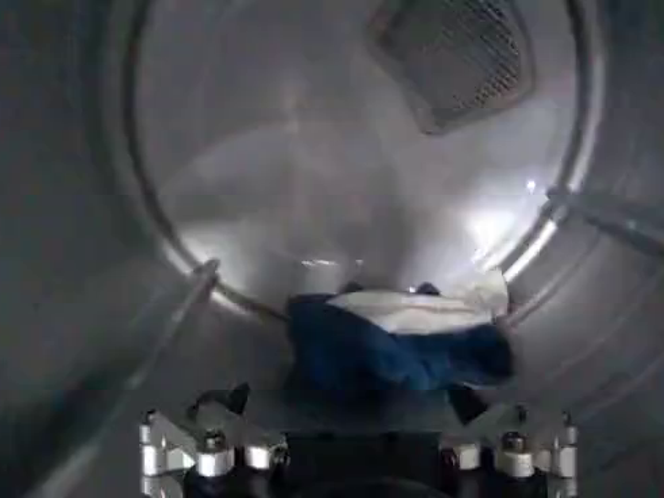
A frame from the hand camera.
quick q: the spot at (559,173) under 100 centimeters from the cam? (yes/no) Yes
Guess how far the spot at (149,186) is from the lens. Give it in centimeters. Just the number. 59.2
Now find how far the spot at (559,173) is from the spot at (222,159). Give it in centimeters. Just the number. 45.7
From the camera, how far is the spot at (332,191) (centimeters)? Just the number. 66.0
distance from camera to the spot at (337,269) (centimeters)? Just the number. 67.5
Range to the spot at (222,159) (centimeters)? Just the number. 63.8
